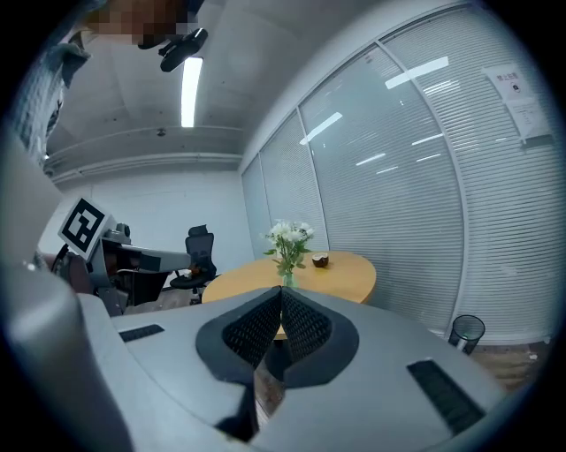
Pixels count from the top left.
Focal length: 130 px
Query: How much distance lies between the surface at (222, 210) and the surface at (277, 125), point to point? Don't use digits.
Result: seven feet
Query: Can you tell how far the surface at (311, 202) is from the camera? Don't use digits.
Result: four feet
Query: From the camera's point of view, is the surface at (222, 210) or the surface at (277, 125) farther away?
Result: the surface at (222, 210)
Query: Between the surface at (240, 144) and the surface at (172, 257), which is further from where the shot was taken?
Result: the surface at (240, 144)
Query: Depth of the surface at (241, 155) minus depth of the surface at (357, 148)? Don't use digits.
Result: six feet
Query: Straight-line distance, the surface at (240, 144) to the surface at (172, 257)? Don't use digits.
Result: eleven feet
